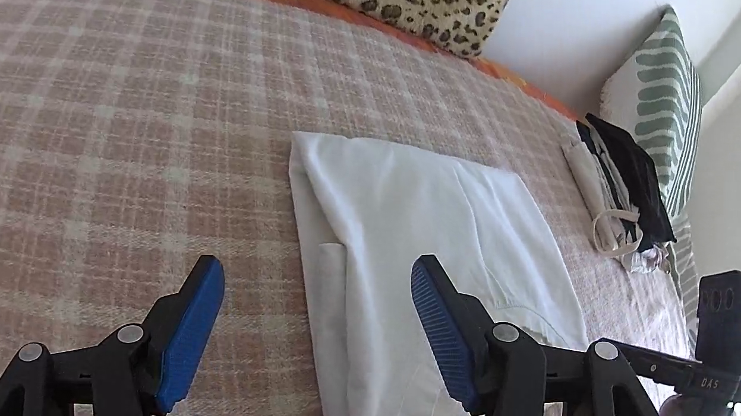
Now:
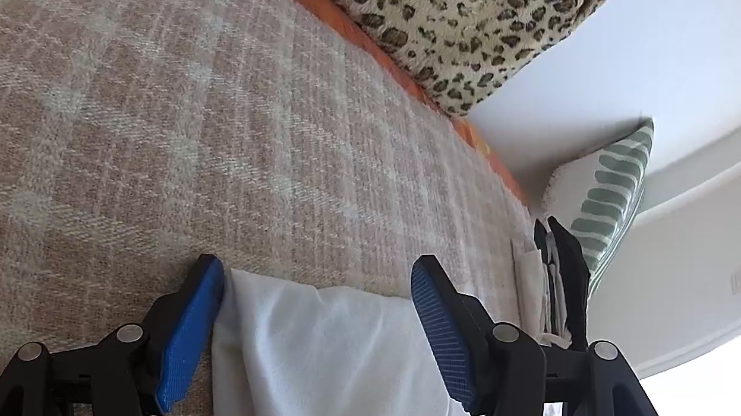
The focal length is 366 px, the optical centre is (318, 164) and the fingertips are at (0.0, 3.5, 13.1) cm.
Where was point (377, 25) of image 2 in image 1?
[374, 8]
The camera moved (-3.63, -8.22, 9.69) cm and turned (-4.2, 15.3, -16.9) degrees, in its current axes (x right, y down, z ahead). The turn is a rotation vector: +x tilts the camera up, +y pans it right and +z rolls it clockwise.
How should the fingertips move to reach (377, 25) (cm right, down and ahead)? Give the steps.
Same point in image 1: (374, 8)
Lens distortion: too large to triangulate
Estimated depth: about 30.8 cm
Right of the camera: about 5.2 cm
Down from the camera: about -12.5 cm
From the fingertips = (right, down, depth) - fingertips = (5.2, -12.5, 30.8) - (0.0, 3.5, 13.1) = (5.2, -16.0, 17.7) cm
Between the fingers? no
